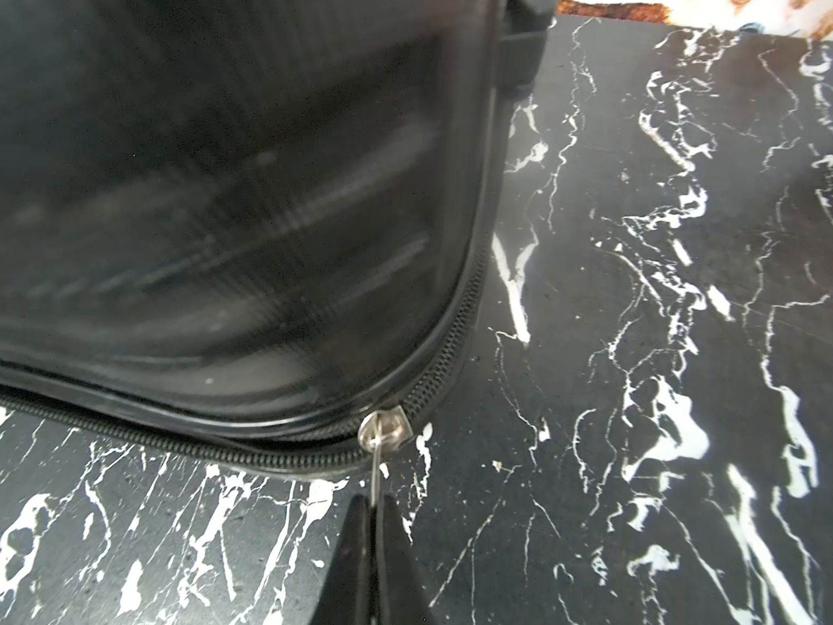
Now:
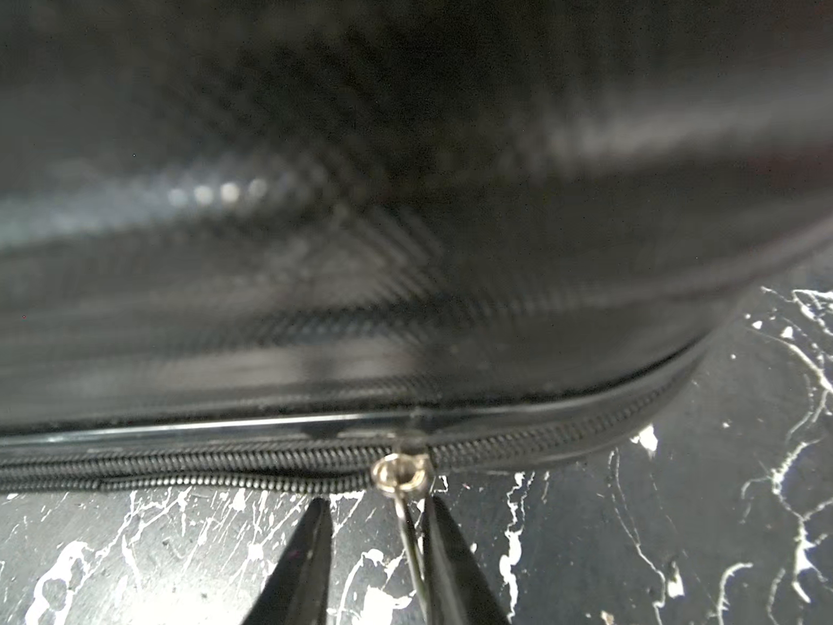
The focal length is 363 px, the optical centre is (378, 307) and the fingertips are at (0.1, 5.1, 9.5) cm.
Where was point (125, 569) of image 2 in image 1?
[91, 508]
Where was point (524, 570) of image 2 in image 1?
[435, 443]
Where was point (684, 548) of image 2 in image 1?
[549, 406]
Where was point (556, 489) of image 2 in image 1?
[458, 380]
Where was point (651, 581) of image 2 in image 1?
[527, 433]
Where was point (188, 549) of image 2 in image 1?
[150, 480]
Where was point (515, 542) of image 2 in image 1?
[428, 427]
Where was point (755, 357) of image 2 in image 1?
[597, 267]
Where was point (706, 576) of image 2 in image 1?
[565, 422]
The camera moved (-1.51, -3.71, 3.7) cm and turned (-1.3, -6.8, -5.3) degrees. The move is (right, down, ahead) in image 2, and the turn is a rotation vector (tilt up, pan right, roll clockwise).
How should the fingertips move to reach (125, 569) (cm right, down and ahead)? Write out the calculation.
In image 1: (91, 508)
Lens distortion: small
Without the rotation = (91, 508) rotated by (1.3, 6.8, 5.3) degrees = (143, 459)
Parallax in y = 459 - 569 = -110 px
Pixels from centre = 459 - 307 = 152 px
Depth = (focal length * move down - pixels from centre * move ahead) / parallax = (363 * (-3.71) - 152 * 3.7) / (-110) = (-1346.73 - 562.4) / (-110) = -1909.13 / (-110) = 17.4 cm
Right of the camera ~ -12.1 cm
Down from the camera ~ 11.7 cm
Offset = (right, down, depth) - fingertips = (-12.1, 11.7, 17.4) - (0.1, 5.1, 9.5) = (-12.2, 6.6, 7.9) cm
Would the fingertips close on that exact spot? no
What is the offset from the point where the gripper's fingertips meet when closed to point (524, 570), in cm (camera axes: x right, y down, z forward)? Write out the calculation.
In image 1: (435, 443)
Lens distortion: small
Without the rotation = (435, 443) rotated by (1.3, 6.8, 5.3) degrees = (467, 444)
Parallax in y = 444 - 570 = -126 px
Pixels from centre = 444 - 307 = 137 px
Depth = (focal length * move down - pixels from centre * move ahead) / parallax = (363 * (-3.71) - 137 * 3.7) / (-126) = (-1346.73 - 506.9) / (-126) = -1853.63 / (-126) = 14.7 cm
Right of the camera ~ 6.0 cm
Down from the camera ~ 9.9 cm
Offset = (right, down, depth) - fingertips = (6.0, 9.9, 14.7) - (0.1, 5.1, 9.5) = (5.9, 4.8, 5.2) cm
Would the fingertips close on that exact spot? no
